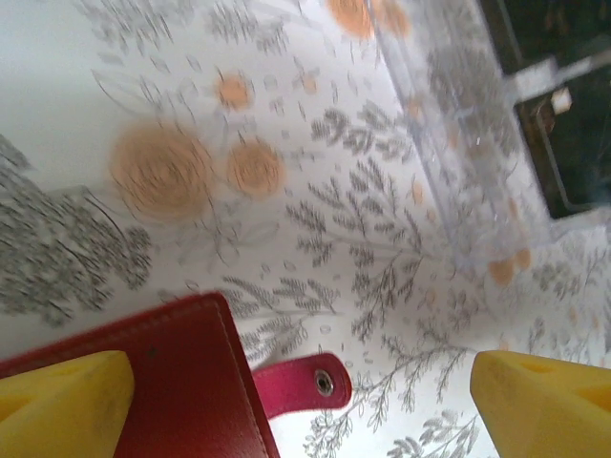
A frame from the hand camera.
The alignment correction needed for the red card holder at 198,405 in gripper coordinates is 3.8 cm left and 3.3 cm down.
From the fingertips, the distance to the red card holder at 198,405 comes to 5.3 cm.
